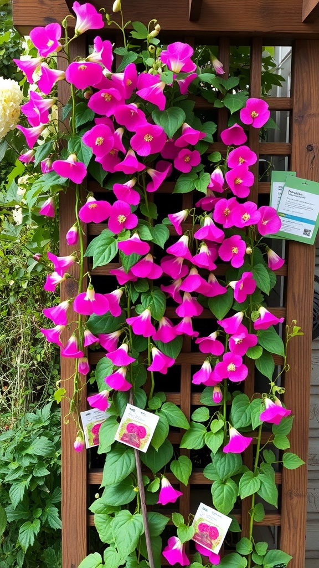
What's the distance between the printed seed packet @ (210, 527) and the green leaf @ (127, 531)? 18.9 cm
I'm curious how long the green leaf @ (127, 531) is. 10.8 cm
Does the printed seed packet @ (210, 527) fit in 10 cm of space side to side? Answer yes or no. yes
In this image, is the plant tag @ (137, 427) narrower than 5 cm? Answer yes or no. no
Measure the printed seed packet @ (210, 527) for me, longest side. 11.2 cm
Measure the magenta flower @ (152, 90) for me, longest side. 8.1 cm
